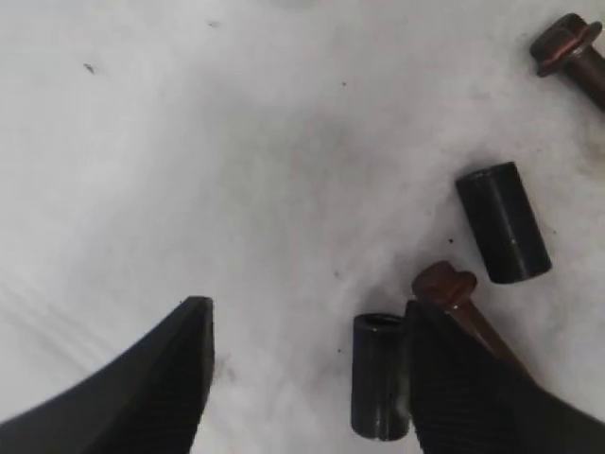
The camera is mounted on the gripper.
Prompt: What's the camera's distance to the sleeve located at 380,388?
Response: 0.142 meters

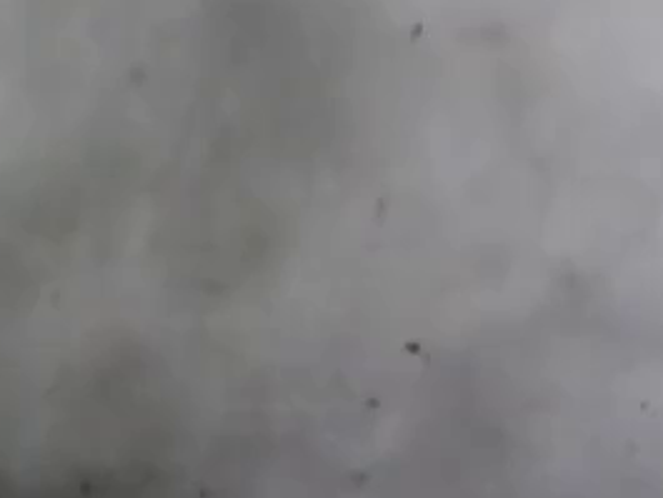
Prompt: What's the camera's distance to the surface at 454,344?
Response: 0.126 meters

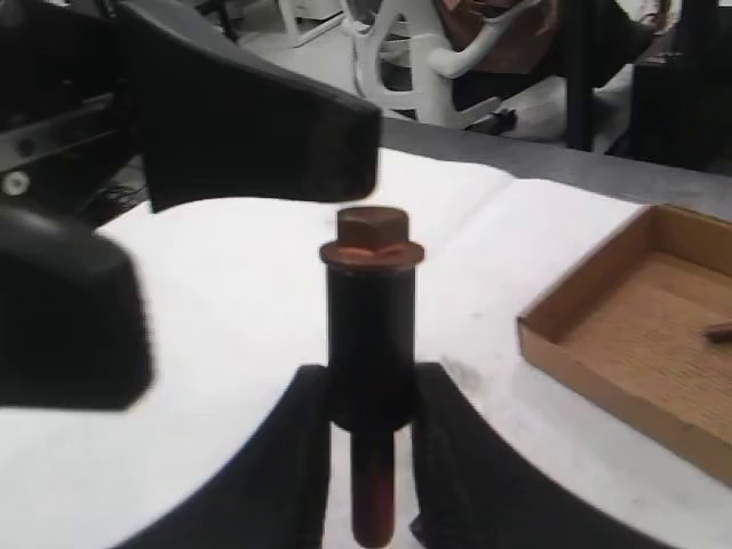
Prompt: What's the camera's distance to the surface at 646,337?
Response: 0.381 meters

